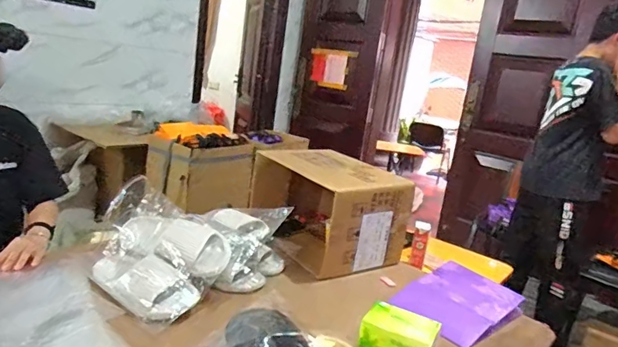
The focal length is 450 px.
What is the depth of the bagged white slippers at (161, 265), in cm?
100.5
